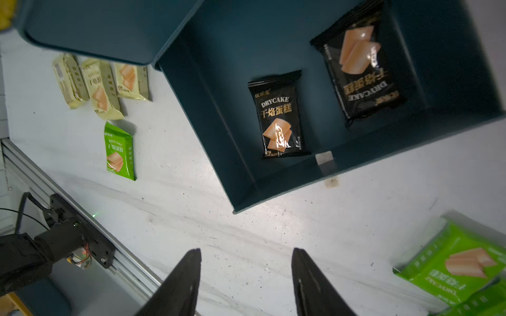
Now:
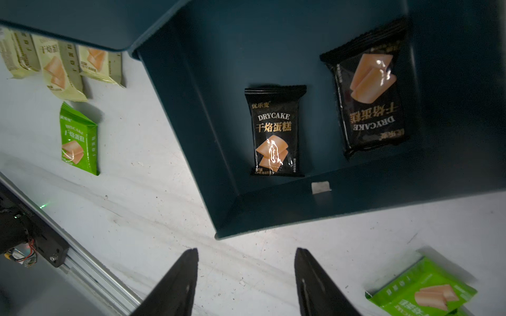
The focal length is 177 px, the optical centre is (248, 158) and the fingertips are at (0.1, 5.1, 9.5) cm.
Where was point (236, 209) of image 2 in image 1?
[251, 190]
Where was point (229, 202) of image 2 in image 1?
[245, 187]
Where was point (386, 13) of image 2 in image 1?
out of view
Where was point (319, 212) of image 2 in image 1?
[321, 178]
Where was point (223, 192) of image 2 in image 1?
[238, 177]
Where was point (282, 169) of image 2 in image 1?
[289, 149]
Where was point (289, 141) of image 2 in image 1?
[291, 121]
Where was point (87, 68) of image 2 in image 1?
[122, 90]
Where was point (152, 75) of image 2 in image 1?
[170, 82]
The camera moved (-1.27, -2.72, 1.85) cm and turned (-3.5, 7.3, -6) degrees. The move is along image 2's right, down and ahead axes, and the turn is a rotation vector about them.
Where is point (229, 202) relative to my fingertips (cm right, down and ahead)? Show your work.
In image 1: (245, 187)
Lens distortion: small
With the camera's turn undone = (245, 187) rotated by (3.5, -7.3, 6) degrees = (220, 175)
Shift in y = 175 − 202 = -27 px
Pixels from centre = 175 − 158 = 17 px
Depth = (focal length × move down − pixels from centre × move ahead) / shift = (177 × (-2.72) − 17 × 1.85) / (-27) = (-481.44 − 31.45) / (-27) = -512.89 / (-27) = 19.0 cm
Right of the camera ≈ -2.0 cm
Down from the camera ≈ 4.4 cm
Offset = (right, down, depth) − fingertips = (-2.0, 4.4, 19.0) − (0.1, 5.1, 9.5) = (-2.1, -0.7, 9.5) cm
Between the fingers? no
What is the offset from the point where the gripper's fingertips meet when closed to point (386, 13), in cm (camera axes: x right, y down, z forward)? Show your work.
In image 1: out of view, so can't triangulate
Depth ≈ 13.4 cm
Right of the camera ≈ 10.5 cm
Down from the camera ≈ -10.2 cm
Offset = (right, down, depth) − fingertips = (10.5, -10.2, 13.4) − (0.1, 5.1, 9.5) = (10.4, -15.3, 3.9) cm
Between the fingers? no
